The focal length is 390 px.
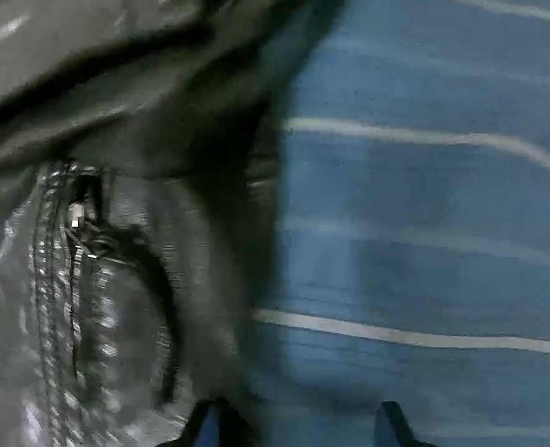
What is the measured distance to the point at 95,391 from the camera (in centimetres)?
10.3

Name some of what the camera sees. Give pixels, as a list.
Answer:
- jacket (18, 261)
- blue cover (517, 261)

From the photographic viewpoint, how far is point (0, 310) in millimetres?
110

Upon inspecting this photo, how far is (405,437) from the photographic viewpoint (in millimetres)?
83

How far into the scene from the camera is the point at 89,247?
4.07 inches

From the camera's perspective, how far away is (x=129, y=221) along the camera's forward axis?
0.107 metres

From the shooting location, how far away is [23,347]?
0.353 feet
